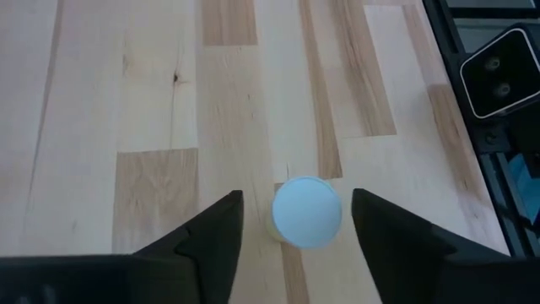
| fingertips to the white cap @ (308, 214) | 12mm. |
